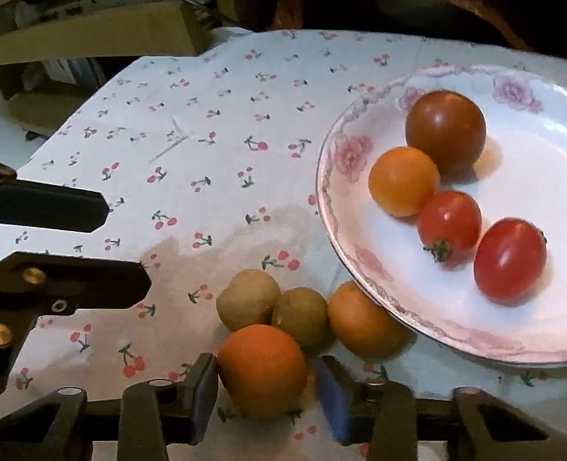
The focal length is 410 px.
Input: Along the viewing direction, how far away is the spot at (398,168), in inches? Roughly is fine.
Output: 7 inches
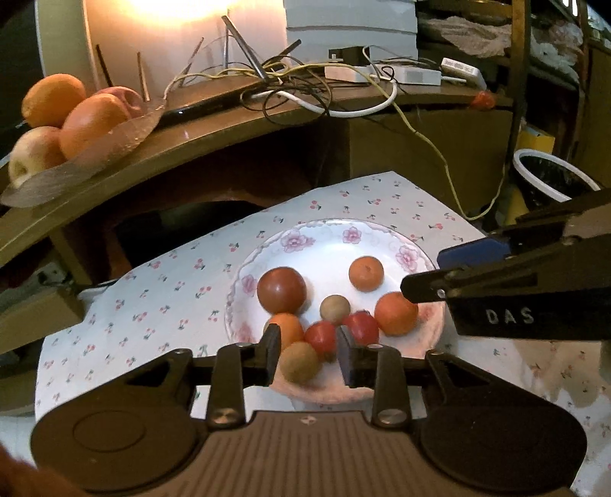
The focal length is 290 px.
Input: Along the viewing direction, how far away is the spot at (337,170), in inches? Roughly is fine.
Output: 16 inches
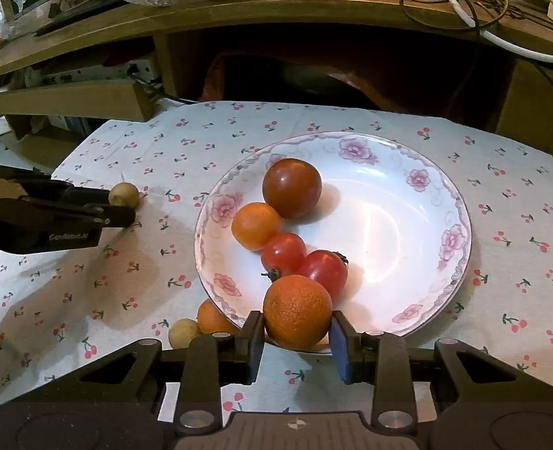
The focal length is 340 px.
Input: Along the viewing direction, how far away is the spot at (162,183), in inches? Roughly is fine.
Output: 12 inches
